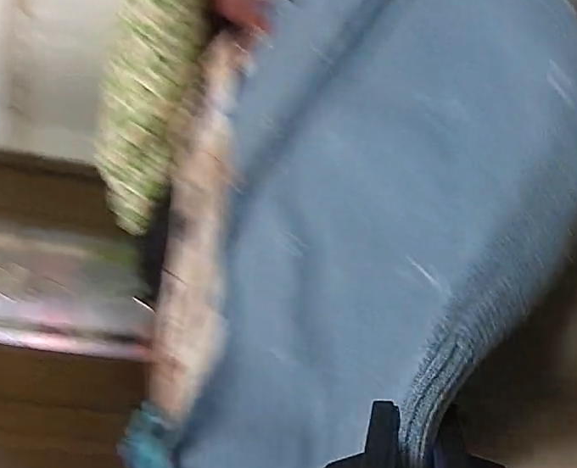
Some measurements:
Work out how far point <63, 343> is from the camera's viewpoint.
1.352 metres
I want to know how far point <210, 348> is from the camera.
0.655 metres
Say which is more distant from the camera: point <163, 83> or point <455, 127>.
point <163, 83>
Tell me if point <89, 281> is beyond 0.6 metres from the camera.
yes
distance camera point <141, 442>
0.803 metres
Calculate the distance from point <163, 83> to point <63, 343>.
0.850 metres
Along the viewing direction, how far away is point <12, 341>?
1.298 metres
